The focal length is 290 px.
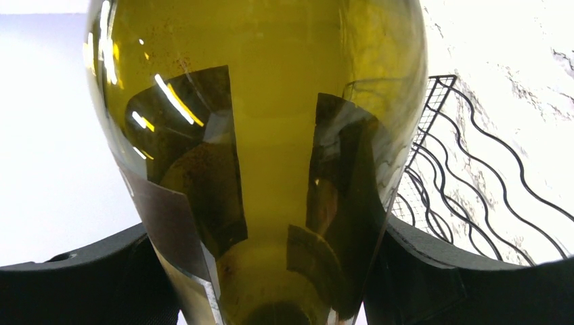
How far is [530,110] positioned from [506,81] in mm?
44

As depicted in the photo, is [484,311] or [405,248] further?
[405,248]

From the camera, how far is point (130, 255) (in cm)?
8.2

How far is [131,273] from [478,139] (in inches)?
16.14

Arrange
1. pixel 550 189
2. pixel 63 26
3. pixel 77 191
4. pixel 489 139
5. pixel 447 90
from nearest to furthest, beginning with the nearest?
pixel 550 189 → pixel 489 139 → pixel 447 90 → pixel 77 191 → pixel 63 26

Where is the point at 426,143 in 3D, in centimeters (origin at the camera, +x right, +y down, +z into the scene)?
(22.3, -3.6, 47.5)

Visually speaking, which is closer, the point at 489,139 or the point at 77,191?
the point at 489,139

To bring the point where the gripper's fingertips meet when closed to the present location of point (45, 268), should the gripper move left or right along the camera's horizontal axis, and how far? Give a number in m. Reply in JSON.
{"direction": "left", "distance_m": 0.046}

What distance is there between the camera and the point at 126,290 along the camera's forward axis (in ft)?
0.26

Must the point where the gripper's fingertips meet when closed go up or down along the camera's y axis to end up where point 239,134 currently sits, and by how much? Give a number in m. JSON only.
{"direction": "up", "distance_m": 0.025}

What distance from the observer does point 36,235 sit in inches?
20.01

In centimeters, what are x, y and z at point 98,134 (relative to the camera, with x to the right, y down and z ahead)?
(-38.6, -6.4, 58.7)

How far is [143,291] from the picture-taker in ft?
0.29

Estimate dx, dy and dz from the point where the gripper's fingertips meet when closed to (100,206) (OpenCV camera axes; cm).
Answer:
(-34.9, 5.7, 39.9)

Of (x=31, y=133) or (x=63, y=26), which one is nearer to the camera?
(x=31, y=133)

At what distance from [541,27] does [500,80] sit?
0.202 feet

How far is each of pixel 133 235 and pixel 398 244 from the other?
0.271ft

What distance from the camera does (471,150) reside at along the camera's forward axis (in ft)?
1.26

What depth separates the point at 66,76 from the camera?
2.003 feet

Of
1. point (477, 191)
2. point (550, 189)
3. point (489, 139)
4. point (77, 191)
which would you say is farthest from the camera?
point (77, 191)

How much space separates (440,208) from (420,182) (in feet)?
0.21

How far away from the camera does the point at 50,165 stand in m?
0.55

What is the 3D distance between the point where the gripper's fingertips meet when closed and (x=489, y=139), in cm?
32.6

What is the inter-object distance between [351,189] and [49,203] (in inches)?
25.47

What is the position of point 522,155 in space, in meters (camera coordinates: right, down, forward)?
(0.251, -0.011, 0.313)

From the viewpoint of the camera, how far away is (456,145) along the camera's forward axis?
16.09 inches

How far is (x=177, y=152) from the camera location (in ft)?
0.20
